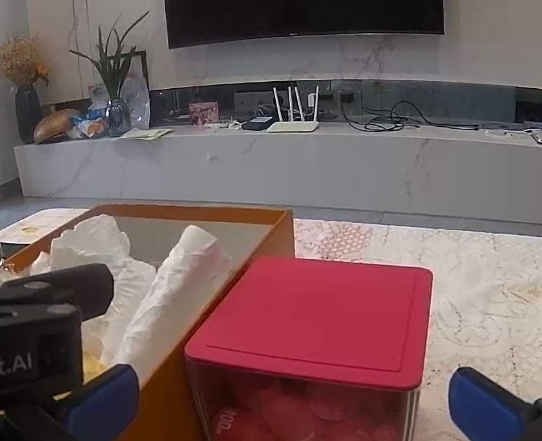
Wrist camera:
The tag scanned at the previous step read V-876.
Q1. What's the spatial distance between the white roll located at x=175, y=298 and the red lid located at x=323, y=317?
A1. It's about 0.09 m.

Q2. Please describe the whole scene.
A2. A table with a patterned, light-coloured surface holds a clear container with a red top and an orange-brown open box with crumpled white material in it. Behind it, a long pale ledge carries a plant, a white router and some loose cables, with a dark screen on the wall above. Parts of a black gripper with blue pads show at the lower edges.

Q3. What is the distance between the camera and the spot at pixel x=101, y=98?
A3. Estimated at 2.47 m.

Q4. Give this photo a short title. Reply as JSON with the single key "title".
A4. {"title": "Containers on a table in a living room"}

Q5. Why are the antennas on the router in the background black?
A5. They're white, not black.

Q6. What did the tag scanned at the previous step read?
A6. V-876

